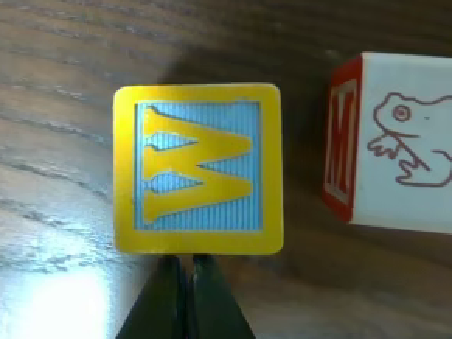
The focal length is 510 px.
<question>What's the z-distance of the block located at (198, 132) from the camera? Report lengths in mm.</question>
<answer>92 mm.</answer>
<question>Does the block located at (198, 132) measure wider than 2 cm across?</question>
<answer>Yes.</answer>
